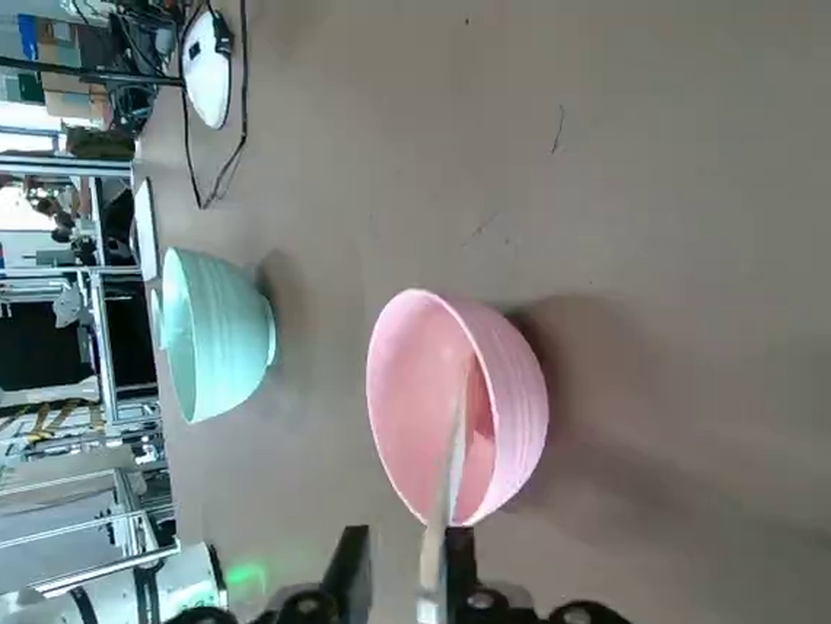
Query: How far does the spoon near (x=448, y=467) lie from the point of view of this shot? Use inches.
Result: 9.4 inches
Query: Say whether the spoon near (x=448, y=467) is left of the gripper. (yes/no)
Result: no
